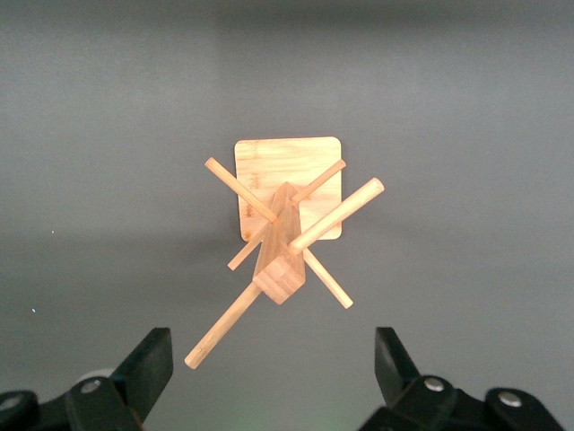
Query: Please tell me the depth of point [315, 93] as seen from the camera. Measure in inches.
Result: 20.7in.
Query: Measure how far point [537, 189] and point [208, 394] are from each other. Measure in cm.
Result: 67.1cm.
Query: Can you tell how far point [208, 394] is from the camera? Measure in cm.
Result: 63.9cm.
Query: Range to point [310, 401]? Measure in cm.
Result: 64.2cm.
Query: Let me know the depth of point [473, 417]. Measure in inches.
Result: 3.8in.
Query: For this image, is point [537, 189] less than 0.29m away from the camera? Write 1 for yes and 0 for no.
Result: 0
